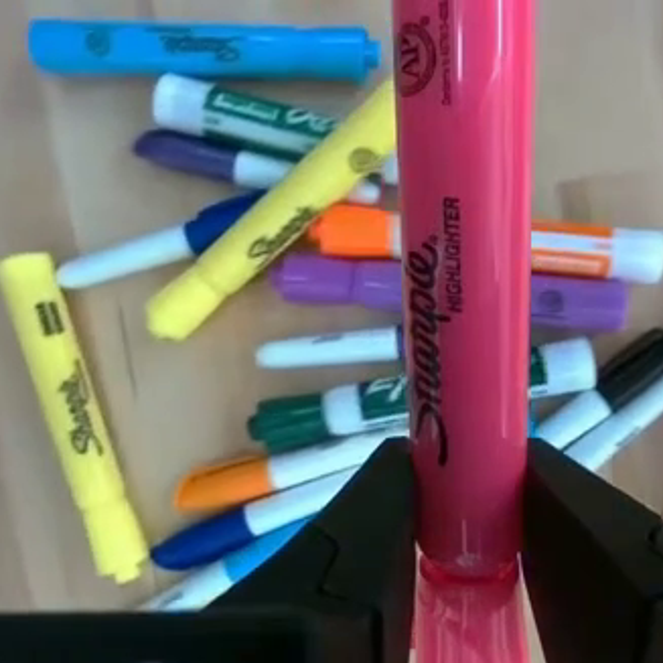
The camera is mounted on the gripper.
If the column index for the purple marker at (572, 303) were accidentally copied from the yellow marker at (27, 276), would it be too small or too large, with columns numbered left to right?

too small

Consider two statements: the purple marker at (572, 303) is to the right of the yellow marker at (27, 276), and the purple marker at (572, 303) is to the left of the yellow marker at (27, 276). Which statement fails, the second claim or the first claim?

the second claim

